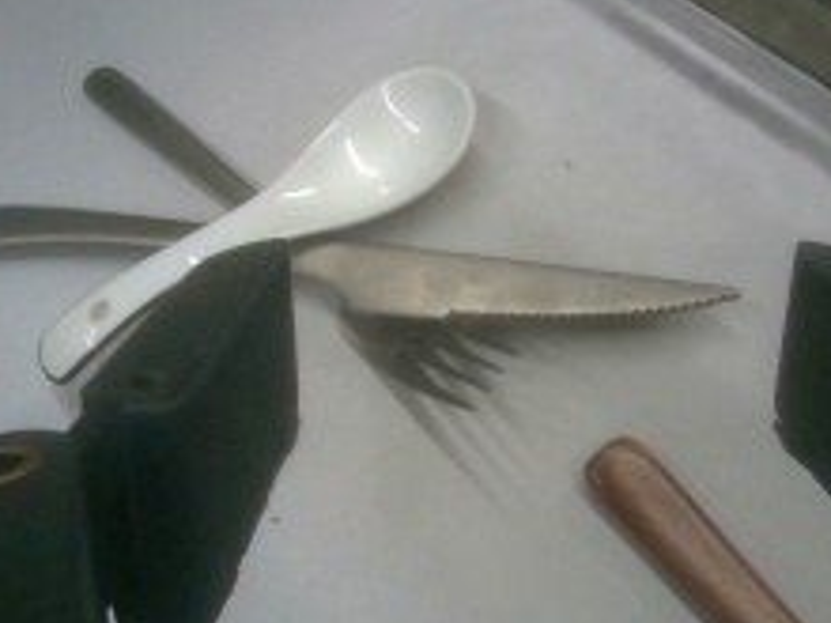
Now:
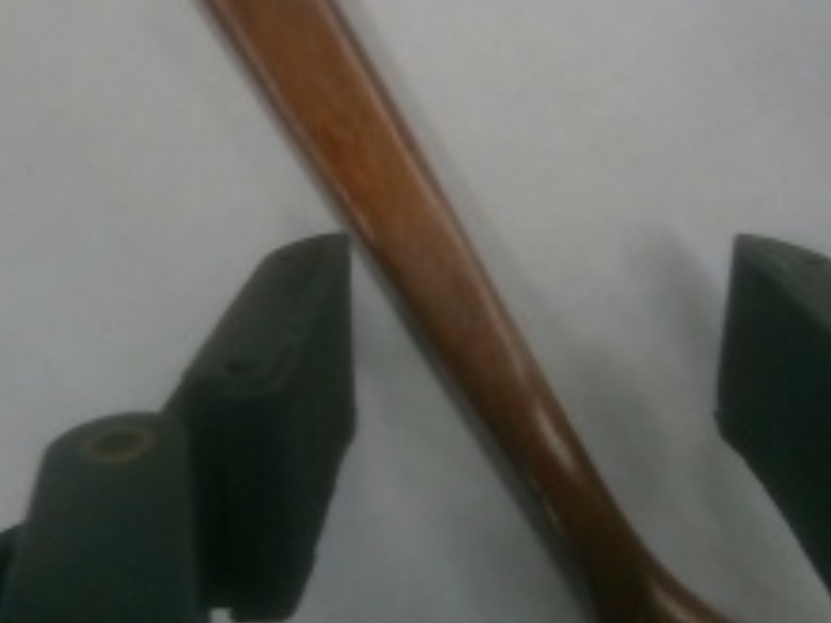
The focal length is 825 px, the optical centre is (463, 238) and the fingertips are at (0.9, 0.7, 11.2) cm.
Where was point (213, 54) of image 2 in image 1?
[611, 539]
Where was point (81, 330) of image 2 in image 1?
out of view
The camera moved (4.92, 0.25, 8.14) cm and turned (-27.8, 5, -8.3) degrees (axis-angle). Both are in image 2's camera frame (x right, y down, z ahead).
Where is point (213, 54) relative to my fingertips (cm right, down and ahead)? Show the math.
In image 1: (611, 539)
Lens distortion: small
Corrected for the turn = (611, 539) rotated by (27.8, -5, 8.3) degrees = (517, 138)
Parallax in x = 517 - 213 = 304 px
Pixels from centre = 517 - 463 = 54 px
Depth = (focal length * move right - pixels from centre * move ahead) / parallax = (825 * 4.92 - 54 * 8.14) / 304 = (4059 - 439.56) / 304 = 3619.44 / 304 = 11.9 cm
Right of the camera = (x - centre x) * depth / focal length = (213 - 463) * 11.9 / 825 = -3.6 cm
Down from the camera = (y - centre y) * depth / focal length = (54 - 238) * 11.9 / 825 = -2.7 cm
From the fingertips = (right, down, depth) - fingertips = (-3.6, -2.7, 11.9) - (0.9, 0.7, 11.2) = (-4.5, -3.4, 0.7) cm
Would the fingertips close on that exact spot? no
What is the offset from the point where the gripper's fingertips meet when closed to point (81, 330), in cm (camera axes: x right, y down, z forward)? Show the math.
In image 1: out of view, so can't triangulate
Depth by eye ≈ 11.8 cm
Right of the camera = (x - centre x) * depth / focal length = (81 - 463) * 11.8 / 825 = -5.5 cm
Down from the camera = (y - centre y) * depth / focal length = (330 - 238) * 11.8 / 825 = 1.3 cm
From the fingertips = (right, down, depth) - fingertips = (-5.5, 1.3, 11.8) - (0.9, 0.7, 11.2) = (-6.4, 0.6, 0.6) cm
Would the fingertips close on that exact spot? no
